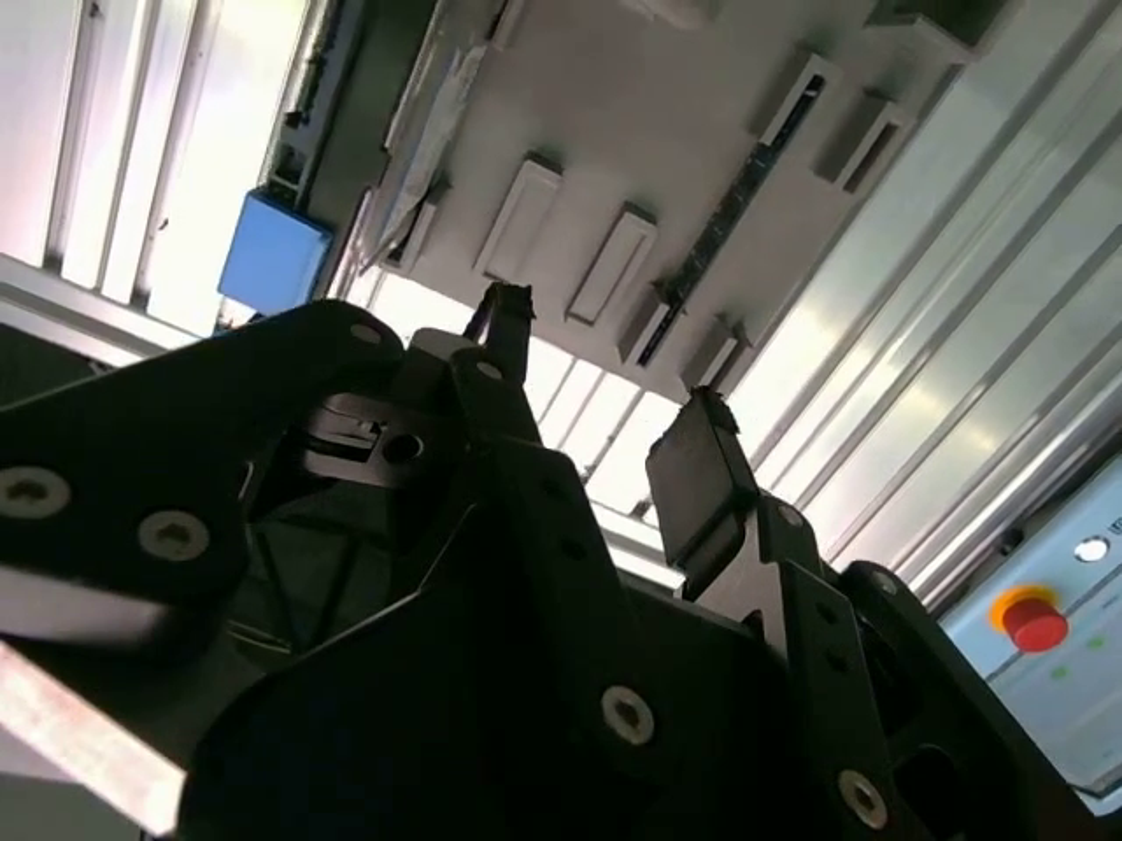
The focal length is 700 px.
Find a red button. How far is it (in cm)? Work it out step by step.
Pixel: (1035, 622)
Edge pixels: (1024, 600), (1048, 649)
Apparent span = √((1048 − 1024)² + (649 − 600)²) = 55 px
Real span ≈ 2.8 cm
Distance = focal length × real span / apparent span = 700 × 2.8 / 55 = 35.6 cm
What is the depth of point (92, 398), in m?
0.071
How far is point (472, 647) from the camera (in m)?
0.074
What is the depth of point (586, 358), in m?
0.343
